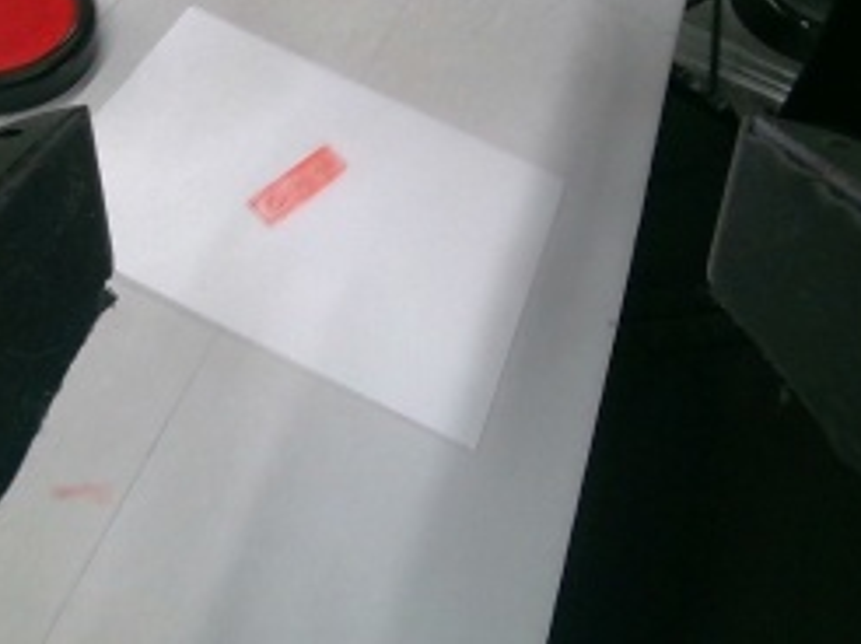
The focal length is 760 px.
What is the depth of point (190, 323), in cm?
21.2
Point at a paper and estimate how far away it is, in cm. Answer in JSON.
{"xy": [372, 260], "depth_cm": 23.4}
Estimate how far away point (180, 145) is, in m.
0.24
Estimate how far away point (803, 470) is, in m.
0.22
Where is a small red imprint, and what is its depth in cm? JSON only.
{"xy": [299, 183], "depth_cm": 24.4}
